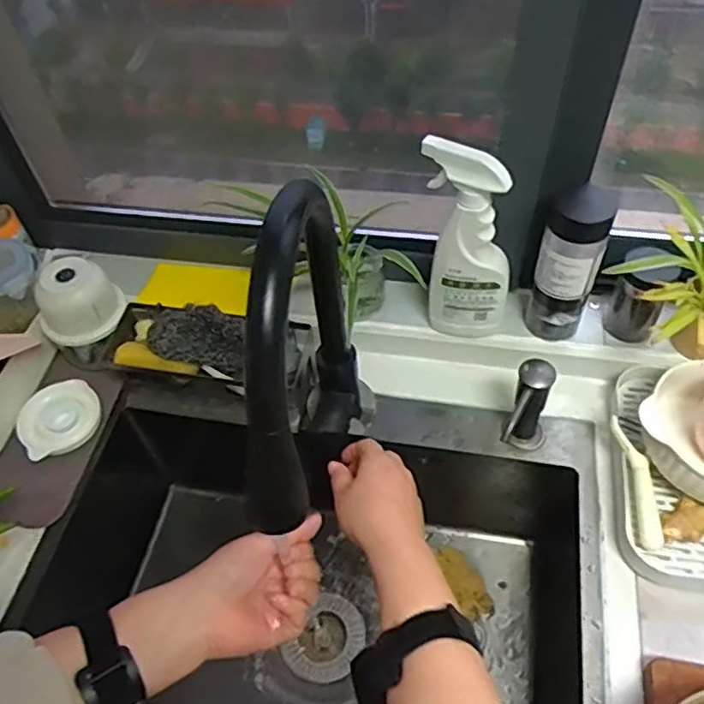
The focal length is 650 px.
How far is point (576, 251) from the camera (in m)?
0.69
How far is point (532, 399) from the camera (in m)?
0.68
